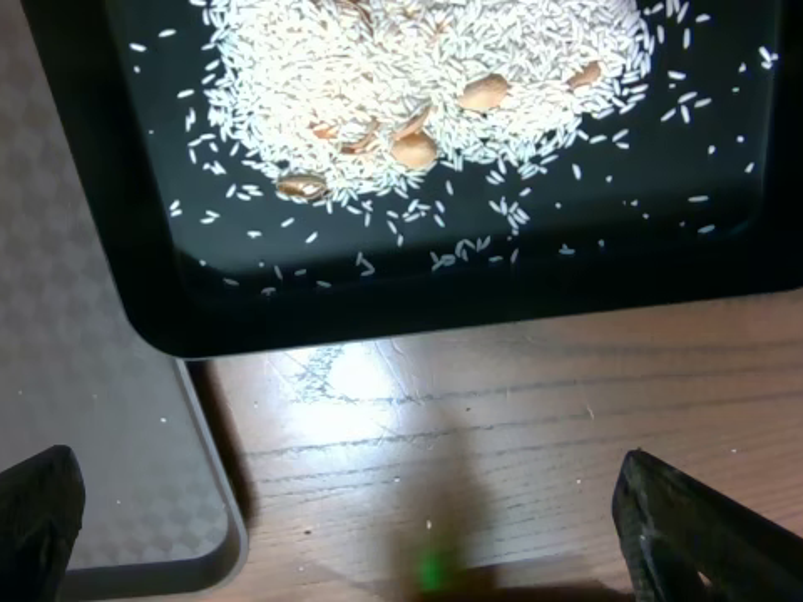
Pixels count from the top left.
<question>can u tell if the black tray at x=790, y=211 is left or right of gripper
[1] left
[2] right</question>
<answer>[2]</answer>
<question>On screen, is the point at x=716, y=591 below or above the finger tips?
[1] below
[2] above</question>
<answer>[1]</answer>
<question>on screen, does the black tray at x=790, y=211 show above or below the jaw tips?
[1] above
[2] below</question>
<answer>[1]</answer>
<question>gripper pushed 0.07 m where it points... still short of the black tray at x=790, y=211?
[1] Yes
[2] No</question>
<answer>[1]</answer>
